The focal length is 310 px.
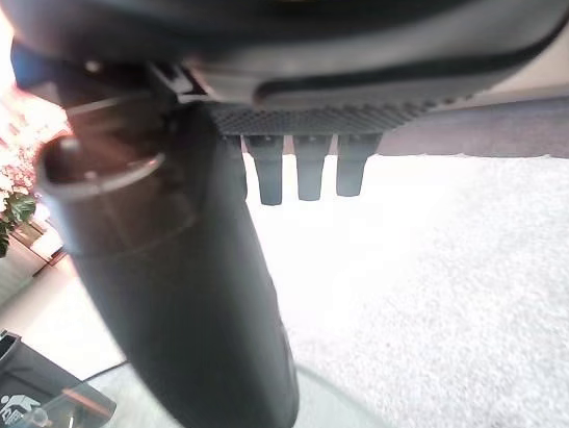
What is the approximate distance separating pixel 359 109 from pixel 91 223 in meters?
0.055

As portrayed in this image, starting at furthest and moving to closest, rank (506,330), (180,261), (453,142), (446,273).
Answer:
1. (453,142)
2. (446,273)
3. (506,330)
4. (180,261)

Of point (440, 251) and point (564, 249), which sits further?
point (440, 251)

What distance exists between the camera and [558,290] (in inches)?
15.94

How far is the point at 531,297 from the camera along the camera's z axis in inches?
16.48

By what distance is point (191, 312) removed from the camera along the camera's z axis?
6.7 cm

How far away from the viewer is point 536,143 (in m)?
0.626

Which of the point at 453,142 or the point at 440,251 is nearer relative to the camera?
the point at 440,251

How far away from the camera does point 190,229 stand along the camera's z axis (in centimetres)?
6.0

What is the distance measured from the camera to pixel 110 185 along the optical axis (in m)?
0.055

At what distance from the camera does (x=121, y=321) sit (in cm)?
6.6

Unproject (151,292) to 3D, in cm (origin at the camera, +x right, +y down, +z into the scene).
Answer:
(-2.6, 1.6, 6.3)

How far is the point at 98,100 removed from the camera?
0.055m

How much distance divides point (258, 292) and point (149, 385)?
0.035m

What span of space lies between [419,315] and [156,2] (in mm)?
551

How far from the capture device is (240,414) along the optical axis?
0.275 ft

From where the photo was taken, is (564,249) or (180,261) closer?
(180,261)

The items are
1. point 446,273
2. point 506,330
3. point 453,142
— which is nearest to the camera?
point 506,330

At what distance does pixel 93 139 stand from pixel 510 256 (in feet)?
1.880

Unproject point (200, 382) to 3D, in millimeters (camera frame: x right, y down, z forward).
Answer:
(-20, 41, 76)

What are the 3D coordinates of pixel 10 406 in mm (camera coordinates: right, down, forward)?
(-540, 381, 609)

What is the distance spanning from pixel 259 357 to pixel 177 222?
42 millimetres

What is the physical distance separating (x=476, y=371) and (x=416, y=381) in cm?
7.8
